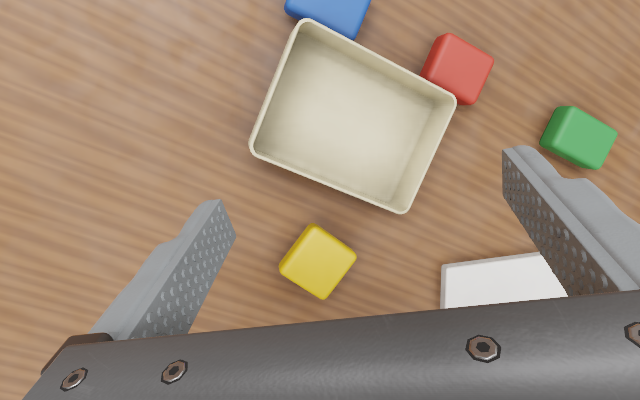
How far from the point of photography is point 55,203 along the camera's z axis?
1.088 feet

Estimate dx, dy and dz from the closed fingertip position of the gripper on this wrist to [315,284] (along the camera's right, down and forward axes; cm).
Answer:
(-1.9, 8.6, 22.5)

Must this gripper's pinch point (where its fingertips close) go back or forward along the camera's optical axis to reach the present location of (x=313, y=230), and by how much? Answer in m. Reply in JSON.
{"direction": "forward", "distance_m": 0.214}

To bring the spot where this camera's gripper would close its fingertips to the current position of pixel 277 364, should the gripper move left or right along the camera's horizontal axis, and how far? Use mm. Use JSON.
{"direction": "left", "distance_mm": 21}

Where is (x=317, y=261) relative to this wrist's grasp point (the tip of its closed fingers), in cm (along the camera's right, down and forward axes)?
(-1.7, 6.2, 22.0)

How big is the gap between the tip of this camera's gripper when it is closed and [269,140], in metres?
0.221

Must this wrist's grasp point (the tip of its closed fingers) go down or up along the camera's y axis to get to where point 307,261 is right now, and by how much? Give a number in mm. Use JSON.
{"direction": "down", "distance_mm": 62}

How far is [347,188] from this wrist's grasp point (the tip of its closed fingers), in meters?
0.213

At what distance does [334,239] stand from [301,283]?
55 millimetres

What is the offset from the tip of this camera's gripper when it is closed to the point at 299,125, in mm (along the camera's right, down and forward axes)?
(-34, -70, 207)

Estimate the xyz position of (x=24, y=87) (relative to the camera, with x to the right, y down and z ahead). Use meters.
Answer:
(-0.242, -0.092, 0.309)

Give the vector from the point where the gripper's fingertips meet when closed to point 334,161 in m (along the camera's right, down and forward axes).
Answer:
(0.000, -0.037, 0.222)

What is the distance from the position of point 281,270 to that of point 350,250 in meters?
0.072

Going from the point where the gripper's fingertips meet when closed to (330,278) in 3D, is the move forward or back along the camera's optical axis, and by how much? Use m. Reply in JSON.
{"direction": "forward", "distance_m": 0.227}

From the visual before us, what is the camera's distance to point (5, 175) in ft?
1.047

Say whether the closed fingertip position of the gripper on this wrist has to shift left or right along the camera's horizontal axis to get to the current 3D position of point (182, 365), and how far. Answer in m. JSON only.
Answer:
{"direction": "left", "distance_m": 0.038}

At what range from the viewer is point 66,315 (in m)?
0.354

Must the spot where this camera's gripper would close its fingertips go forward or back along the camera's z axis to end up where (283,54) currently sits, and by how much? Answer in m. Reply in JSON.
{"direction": "forward", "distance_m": 0.170}

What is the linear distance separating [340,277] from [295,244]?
2.25 inches

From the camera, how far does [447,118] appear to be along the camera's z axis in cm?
34.6
